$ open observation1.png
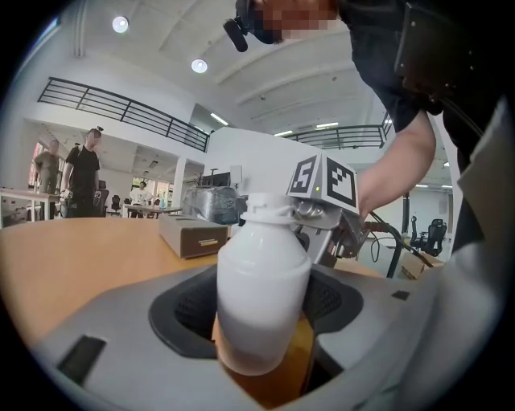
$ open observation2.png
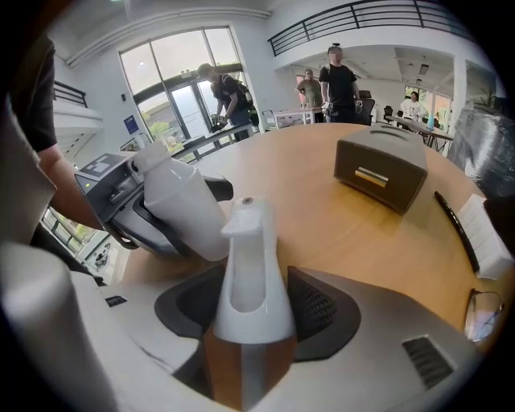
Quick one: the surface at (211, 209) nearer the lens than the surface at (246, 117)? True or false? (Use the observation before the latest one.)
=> True.
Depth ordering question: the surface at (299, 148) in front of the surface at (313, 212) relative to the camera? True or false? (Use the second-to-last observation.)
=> False.
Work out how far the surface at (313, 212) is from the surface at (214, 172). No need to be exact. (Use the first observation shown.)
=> Estimated: 480 cm.
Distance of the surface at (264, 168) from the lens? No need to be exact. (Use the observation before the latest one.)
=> 337 cm, roughly.
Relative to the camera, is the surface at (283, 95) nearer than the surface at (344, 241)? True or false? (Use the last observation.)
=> False.
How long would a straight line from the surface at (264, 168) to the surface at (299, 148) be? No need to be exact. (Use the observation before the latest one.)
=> Looks like 109 cm.
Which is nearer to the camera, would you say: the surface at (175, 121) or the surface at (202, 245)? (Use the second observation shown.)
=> Closer: the surface at (202, 245)
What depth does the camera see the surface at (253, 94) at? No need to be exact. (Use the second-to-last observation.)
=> Somewhere near 530 cm.
